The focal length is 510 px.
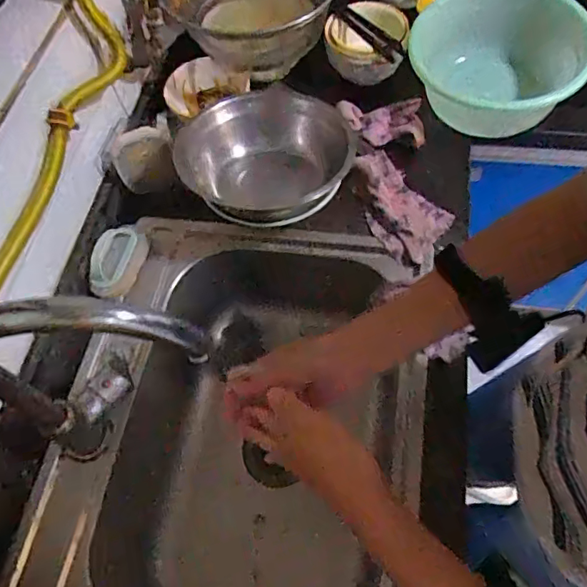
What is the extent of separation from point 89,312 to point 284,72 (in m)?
0.60

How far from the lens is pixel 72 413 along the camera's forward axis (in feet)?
1.88

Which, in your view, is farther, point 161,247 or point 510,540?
point 161,247

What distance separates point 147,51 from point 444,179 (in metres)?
0.48

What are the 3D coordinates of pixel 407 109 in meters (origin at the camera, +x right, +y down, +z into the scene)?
(0.170, -0.275, 0.752)

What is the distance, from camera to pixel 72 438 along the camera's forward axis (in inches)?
24.22

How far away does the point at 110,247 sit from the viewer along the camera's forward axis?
0.71 m

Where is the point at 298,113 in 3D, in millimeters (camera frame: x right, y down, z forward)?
(7, -251, 708)

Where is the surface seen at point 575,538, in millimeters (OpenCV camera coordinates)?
(231, 200, 415)

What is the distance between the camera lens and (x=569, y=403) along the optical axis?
16.42 inches

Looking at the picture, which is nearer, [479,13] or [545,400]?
[545,400]

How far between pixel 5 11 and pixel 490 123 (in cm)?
66.3

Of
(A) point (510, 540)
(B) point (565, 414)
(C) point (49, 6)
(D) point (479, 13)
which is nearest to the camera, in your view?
(B) point (565, 414)

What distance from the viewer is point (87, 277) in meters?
0.69

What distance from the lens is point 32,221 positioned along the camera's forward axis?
60.5 cm

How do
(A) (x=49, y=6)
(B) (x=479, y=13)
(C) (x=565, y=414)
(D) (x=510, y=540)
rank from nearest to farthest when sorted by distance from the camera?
(C) (x=565, y=414) → (D) (x=510, y=540) → (A) (x=49, y=6) → (B) (x=479, y=13)

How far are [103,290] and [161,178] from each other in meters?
0.18

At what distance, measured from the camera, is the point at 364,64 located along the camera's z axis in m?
0.77

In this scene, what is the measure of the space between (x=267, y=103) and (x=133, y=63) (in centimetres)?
21.8

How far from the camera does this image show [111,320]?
1.144ft

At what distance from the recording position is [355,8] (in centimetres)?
80.0

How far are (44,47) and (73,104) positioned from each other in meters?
0.07

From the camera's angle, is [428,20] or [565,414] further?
[428,20]
